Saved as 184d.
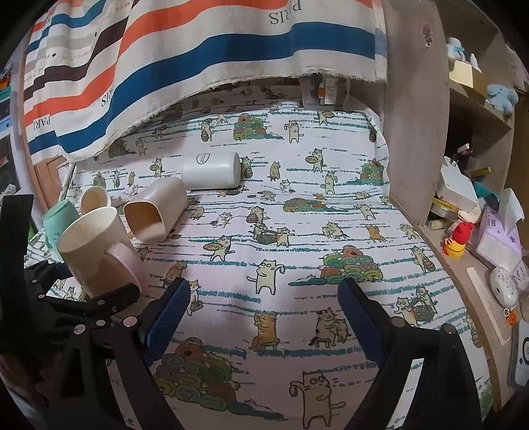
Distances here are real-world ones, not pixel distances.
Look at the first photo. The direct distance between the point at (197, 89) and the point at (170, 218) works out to 0.28 m.
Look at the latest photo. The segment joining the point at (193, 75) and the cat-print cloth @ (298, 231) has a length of 0.38 m.
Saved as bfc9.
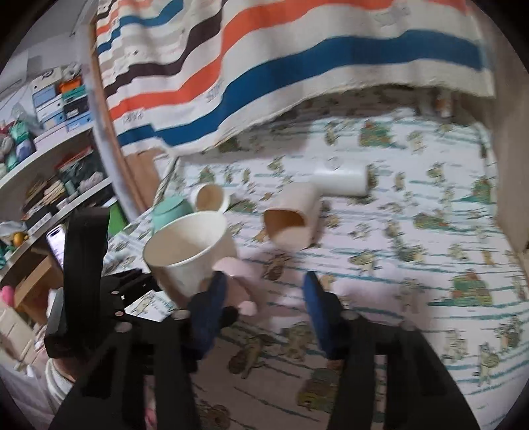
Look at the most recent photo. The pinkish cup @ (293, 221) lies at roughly 0.34 m from the camera.
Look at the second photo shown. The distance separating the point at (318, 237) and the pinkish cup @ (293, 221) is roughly 0.05 m.
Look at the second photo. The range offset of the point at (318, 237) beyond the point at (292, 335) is 0.12 m.
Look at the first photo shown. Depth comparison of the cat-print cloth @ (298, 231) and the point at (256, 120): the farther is the point at (256, 120).
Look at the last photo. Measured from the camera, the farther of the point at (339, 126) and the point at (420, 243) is the point at (339, 126).
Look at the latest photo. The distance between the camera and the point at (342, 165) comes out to 0.36 m.
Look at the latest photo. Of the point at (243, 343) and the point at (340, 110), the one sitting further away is the point at (340, 110).
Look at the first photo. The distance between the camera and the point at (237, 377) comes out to 0.13 m.
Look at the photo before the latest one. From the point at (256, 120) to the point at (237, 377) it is 0.44 m.
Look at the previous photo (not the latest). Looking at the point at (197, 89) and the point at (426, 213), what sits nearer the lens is the point at (426, 213).
